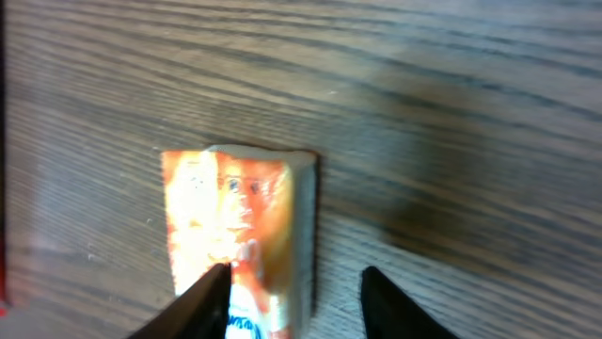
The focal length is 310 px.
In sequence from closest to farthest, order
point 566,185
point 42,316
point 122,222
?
1. point 566,185
2. point 122,222
3. point 42,316

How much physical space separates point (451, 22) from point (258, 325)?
0.12 m

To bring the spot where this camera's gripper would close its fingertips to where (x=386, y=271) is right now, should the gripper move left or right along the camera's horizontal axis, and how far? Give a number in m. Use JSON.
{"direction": "right", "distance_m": 0.033}

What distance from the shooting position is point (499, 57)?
88mm

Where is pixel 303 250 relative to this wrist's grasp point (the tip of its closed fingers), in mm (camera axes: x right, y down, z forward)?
(2, -5, 16)

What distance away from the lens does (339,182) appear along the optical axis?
0.369 feet

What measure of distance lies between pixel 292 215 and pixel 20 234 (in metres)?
0.21

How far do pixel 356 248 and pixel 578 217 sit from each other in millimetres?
68

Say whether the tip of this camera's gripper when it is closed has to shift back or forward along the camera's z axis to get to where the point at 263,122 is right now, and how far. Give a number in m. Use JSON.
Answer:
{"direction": "forward", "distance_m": 0.024}

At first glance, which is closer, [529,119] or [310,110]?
[529,119]

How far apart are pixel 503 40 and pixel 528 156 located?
0.113 feet

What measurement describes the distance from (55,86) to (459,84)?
0.19 meters

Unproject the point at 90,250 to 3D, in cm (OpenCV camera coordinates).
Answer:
(-11.9, 4.8, 17.4)

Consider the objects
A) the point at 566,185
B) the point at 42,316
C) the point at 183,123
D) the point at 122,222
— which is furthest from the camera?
the point at 42,316

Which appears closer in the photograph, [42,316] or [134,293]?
[134,293]

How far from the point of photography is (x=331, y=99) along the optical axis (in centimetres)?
10.8

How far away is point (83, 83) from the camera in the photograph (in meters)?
0.15

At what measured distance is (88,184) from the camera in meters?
0.16

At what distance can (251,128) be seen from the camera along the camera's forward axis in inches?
4.78

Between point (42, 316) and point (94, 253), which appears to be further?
point (42, 316)

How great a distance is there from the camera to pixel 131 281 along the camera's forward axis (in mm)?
166

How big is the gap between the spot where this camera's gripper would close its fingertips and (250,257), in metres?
0.02

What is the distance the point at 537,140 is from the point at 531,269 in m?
0.04

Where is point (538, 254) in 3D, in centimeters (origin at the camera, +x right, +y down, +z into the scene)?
(7.4, 2.7, 9.4)

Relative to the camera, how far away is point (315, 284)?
0.12m

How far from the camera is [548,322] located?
96 millimetres

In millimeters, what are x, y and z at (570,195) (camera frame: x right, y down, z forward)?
(79, 8, 88)
